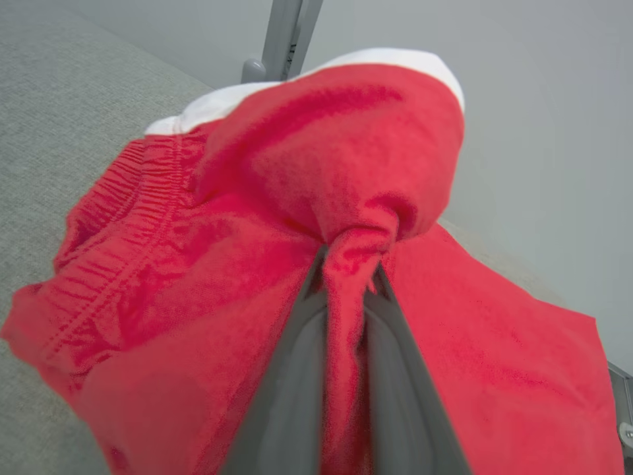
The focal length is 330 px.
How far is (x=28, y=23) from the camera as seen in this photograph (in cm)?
22.6

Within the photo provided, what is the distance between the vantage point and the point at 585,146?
1.344 feet

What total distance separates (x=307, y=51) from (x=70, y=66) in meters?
0.33

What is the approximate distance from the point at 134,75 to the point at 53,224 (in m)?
0.13

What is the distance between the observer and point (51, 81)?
0.20 metres

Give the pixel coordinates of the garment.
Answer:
(248,198)

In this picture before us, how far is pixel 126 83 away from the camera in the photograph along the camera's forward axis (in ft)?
0.74

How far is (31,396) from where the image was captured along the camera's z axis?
126 mm

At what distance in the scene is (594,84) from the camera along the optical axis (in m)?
0.35

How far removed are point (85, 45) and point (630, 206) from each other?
686mm

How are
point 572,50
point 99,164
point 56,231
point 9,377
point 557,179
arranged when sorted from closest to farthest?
point 9,377 → point 56,231 → point 99,164 → point 572,50 → point 557,179

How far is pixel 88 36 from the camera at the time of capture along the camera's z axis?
0.24 m

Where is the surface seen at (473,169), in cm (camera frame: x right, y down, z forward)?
(25.6, -11.2, 50.0)

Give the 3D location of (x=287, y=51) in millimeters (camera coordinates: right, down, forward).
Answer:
(-42, -278, 481)

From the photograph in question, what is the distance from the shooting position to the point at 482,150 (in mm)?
472

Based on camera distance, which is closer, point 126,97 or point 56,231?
point 56,231

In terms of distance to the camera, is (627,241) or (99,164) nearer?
(99,164)

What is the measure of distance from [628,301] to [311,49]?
2.346 ft
